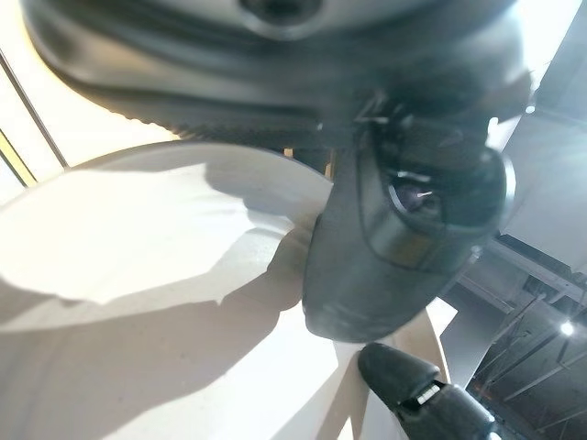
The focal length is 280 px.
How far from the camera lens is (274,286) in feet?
0.330

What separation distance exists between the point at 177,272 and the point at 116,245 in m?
0.020

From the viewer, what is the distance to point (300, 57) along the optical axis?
0.048m

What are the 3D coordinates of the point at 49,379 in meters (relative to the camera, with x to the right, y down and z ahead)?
(-0.077, 0.044, 0.082)

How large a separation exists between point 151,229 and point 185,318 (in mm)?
35

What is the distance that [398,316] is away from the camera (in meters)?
0.058

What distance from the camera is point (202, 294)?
0.092 metres

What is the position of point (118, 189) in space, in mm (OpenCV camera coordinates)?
(-42, -10, 63)

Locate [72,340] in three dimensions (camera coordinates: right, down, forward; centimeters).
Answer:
(-7.2, 3.4, 8.5)

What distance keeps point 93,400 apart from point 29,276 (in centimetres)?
5.2

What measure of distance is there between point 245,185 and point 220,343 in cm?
5.5

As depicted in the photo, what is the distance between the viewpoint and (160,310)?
0.301 feet

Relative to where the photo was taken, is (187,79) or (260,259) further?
(260,259)

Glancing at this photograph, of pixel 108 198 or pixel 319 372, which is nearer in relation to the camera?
pixel 108 198

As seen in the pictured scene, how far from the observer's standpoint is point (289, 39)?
0.046 meters

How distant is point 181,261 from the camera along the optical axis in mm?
85

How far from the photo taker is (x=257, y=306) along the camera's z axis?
0.320ft

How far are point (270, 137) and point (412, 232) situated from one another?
3.6cm

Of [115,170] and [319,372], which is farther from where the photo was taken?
[319,372]

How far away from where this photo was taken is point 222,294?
0.093m
